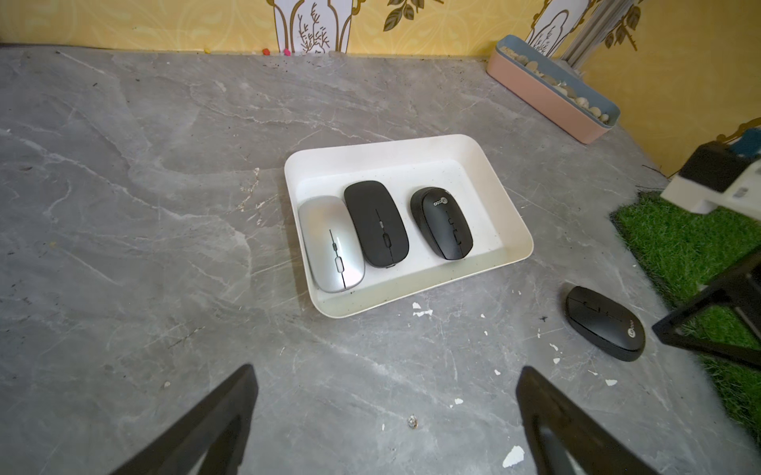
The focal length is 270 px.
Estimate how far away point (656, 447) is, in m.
0.284
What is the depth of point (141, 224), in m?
0.272
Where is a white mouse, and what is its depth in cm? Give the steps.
Position in the image: (329, 233)
Endpoints: (321, 196), (343, 290)
Size in the image = √((343 − 321)² + (290 − 196)²) = 97 px
Physical size ≈ 10.8 cm
Depth = focal length × physical size / size in the image = 270 × 10.8 / 97 = 30.1 cm
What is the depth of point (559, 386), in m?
0.292
